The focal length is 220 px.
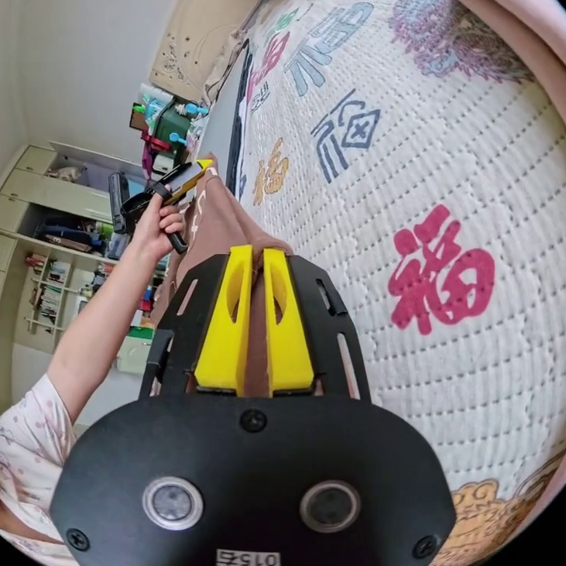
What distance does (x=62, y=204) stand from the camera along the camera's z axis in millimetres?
1753

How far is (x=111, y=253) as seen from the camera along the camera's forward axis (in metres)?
2.284

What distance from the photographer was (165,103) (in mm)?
1443

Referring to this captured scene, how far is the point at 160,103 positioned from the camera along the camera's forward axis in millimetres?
1430

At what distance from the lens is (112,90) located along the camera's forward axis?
1.186 m

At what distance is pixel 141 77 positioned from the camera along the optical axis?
3.849ft

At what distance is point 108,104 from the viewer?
132.8 centimetres

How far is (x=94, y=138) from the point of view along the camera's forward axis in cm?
166.7
